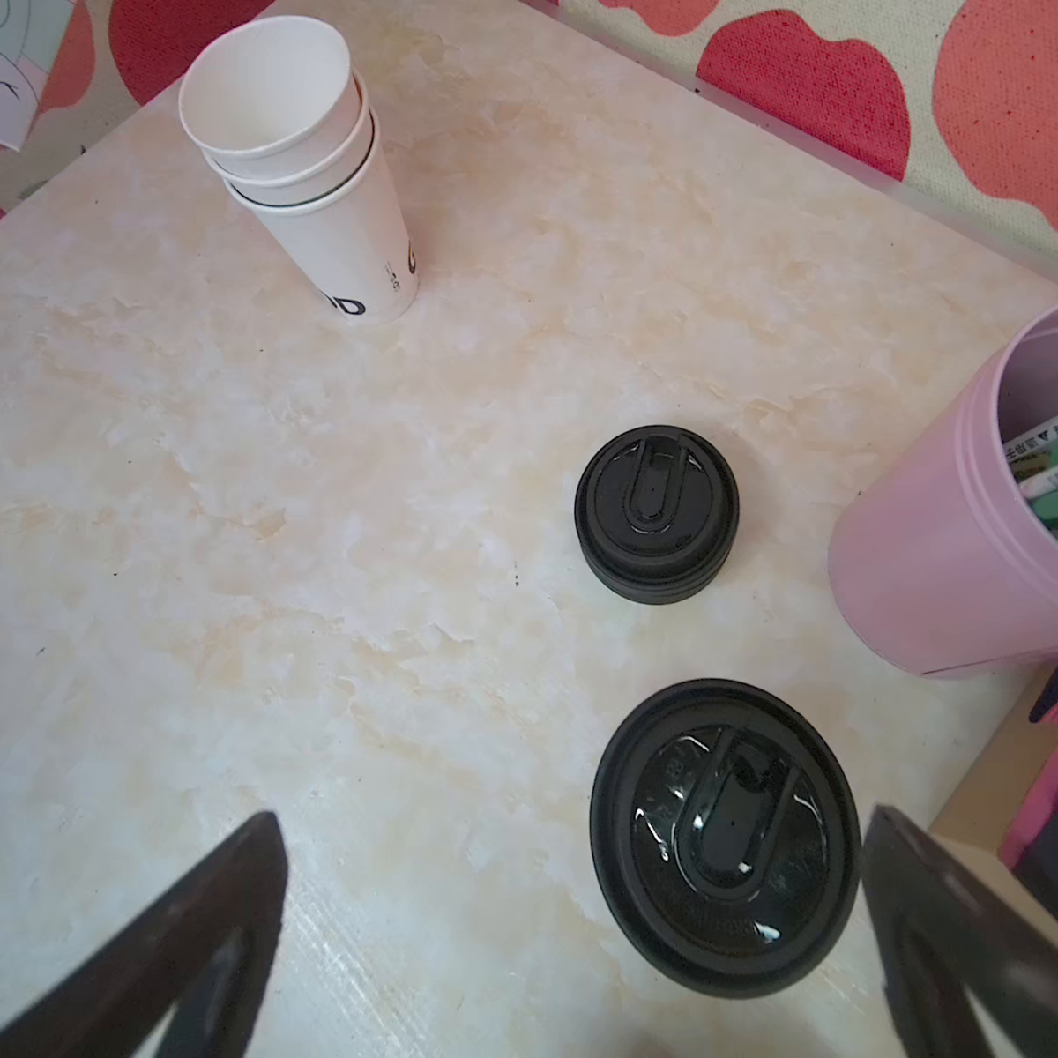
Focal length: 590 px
**Which side of the image has the pink cup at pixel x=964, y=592 in it, right or left?**
Right.

**With the photo rotated by one half turn, is the black lid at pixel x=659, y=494 to the left or right of the pink cup?**
Right.

